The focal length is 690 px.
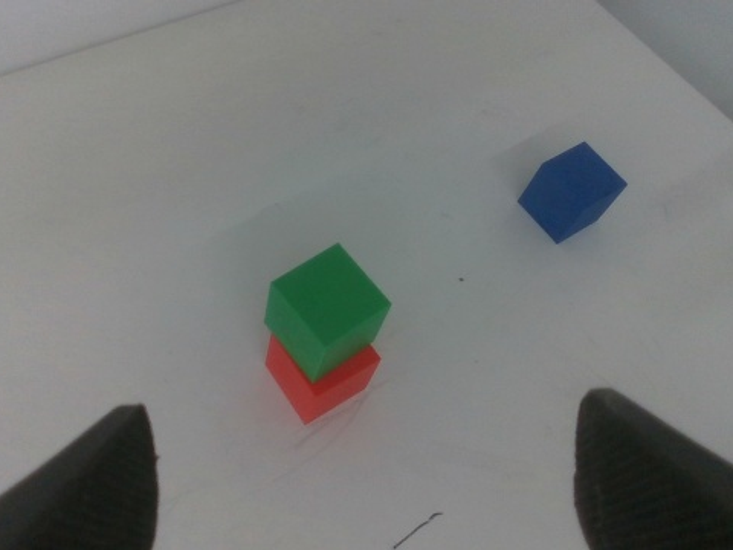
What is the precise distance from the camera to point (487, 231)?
57.2 centimetres

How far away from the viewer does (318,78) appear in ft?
2.100

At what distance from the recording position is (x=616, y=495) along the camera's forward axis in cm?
10.3

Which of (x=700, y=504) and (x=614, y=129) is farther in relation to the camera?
(x=614, y=129)

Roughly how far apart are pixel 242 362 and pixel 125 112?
0.821 ft

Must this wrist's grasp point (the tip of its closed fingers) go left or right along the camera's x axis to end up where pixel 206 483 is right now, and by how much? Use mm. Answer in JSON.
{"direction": "left", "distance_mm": 101}

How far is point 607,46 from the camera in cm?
72.8

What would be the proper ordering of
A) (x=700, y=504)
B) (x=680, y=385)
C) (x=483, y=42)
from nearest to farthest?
(x=700, y=504), (x=680, y=385), (x=483, y=42)

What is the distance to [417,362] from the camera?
498 mm

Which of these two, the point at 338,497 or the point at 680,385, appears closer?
the point at 338,497

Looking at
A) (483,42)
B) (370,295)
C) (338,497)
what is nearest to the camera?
(370,295)

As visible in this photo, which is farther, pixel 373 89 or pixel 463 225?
pixel 373 89

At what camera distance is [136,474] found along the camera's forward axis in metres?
0.108

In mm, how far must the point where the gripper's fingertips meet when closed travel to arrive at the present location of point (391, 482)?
346

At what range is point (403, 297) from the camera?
52.6 centimetres

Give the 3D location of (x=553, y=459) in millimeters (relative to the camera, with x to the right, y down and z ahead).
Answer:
(127, 126, 474)

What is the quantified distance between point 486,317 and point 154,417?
25.0 cm

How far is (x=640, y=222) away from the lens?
1.973ft

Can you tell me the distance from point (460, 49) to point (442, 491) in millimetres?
441

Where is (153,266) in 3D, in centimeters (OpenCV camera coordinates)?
(-15.7, -0.6, 50.7)

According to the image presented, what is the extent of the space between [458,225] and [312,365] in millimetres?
224

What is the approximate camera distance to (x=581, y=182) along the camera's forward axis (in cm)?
54.5

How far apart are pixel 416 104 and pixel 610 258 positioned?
0.222 meters

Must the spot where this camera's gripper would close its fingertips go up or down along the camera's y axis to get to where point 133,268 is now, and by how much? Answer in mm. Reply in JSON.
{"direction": "up", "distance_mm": 34}

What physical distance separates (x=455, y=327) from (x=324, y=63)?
29.4cm

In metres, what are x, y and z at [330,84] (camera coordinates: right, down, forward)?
(-0.033, -0.175, 0.638)

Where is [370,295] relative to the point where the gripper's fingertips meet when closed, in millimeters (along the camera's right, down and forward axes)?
(0, -18, 270)
